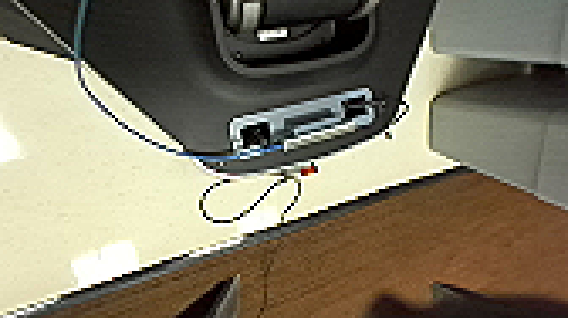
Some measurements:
Find the distance between the point at (532, 120) and the camera. (in mm) A rough figure will do. Return JSON.
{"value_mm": 727}
Need the farther of the point at (305, 299) and the point at (475, 194) from the camera. Return JSON.
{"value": "point at (475, 194)"}
Report the depth value at the point at (329, 194). (in mm) A rough figure will do. Return JSON.
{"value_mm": 931}
Say whether the point at (552, 170) sits closer to the lens than the point at (380, 99) does. Return JSON.
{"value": false}
What's the length of the vector from the point at (123, 49) to the point at (552, 170), in mm? A rough figure will do. Return JSON.
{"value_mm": 887}
How far into the scene is the point at (123, 49), counting from the camera, in mm? A rough figure will do. Return JSON.
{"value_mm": 333}
Please estimate how far the point at (475, 194) lies from the point at (305, 299). (in mm) A rough figure will do. Return JSON.
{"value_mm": 768}
